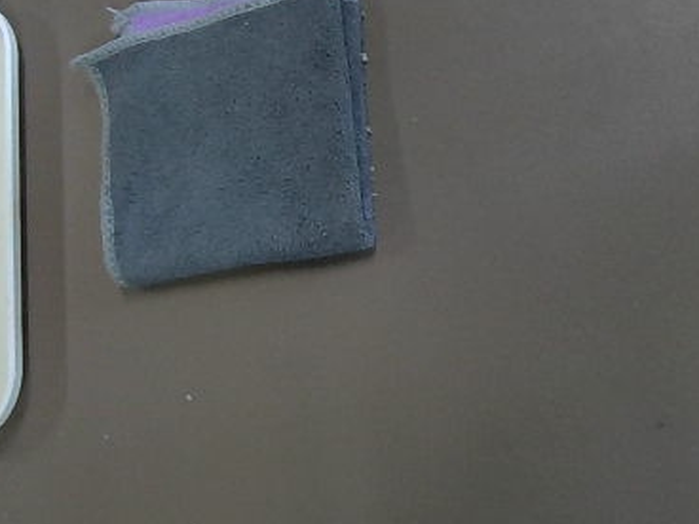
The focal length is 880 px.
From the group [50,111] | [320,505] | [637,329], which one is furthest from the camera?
[50,111]

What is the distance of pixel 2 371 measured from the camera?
0.40 m

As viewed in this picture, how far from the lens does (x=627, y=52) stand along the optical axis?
338mm

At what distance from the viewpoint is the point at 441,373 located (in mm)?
347

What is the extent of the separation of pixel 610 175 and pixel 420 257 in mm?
82

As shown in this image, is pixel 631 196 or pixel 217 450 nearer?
pixel 631 196

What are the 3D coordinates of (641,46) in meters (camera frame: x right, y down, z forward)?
(0.115, -0.085, 0.337)

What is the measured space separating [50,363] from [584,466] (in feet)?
0.76

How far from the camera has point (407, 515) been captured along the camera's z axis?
344 mm

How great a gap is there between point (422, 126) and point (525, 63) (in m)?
0.05

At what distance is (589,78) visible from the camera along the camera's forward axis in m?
0.34

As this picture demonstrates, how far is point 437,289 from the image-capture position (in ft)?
1.15

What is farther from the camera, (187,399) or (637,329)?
(187,399)

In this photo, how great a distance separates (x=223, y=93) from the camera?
378 millimetres

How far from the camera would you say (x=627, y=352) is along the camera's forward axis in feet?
1.07

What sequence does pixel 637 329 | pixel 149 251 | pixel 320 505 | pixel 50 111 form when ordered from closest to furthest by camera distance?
pixel 637 329, pixel 320 505, pixel 149 251, pixel 50 111

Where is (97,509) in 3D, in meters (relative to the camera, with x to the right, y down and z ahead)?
(-0.106, 0.105, 0.383)

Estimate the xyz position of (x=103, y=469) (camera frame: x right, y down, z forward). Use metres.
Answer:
(-0.104, 0.088, 0.384)

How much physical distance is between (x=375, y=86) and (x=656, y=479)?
0.630 feet

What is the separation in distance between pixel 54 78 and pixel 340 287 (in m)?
0.17

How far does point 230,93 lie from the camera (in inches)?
14.86

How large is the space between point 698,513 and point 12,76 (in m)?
0.34

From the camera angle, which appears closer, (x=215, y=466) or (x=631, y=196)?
(x=631, y=196)
